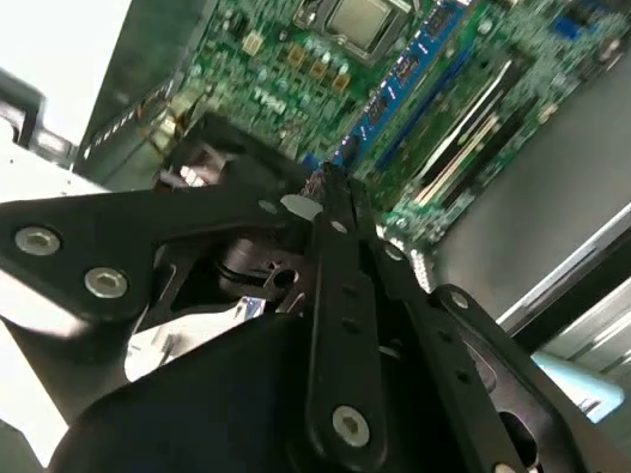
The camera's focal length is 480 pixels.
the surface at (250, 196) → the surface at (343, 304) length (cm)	4
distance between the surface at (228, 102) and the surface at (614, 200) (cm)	26
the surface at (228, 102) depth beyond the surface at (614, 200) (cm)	12
